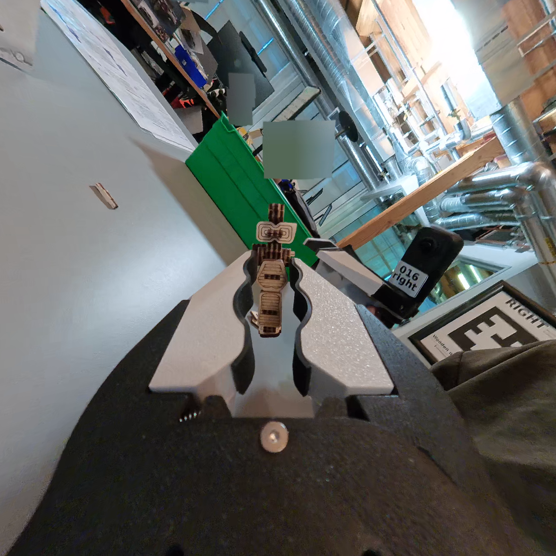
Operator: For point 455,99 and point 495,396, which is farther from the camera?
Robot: point 455,99
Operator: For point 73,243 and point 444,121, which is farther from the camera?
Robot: point 444,121
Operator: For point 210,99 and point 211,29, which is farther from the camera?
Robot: point 210,99
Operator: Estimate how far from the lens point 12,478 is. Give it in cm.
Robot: 7
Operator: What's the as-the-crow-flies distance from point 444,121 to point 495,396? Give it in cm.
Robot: 447
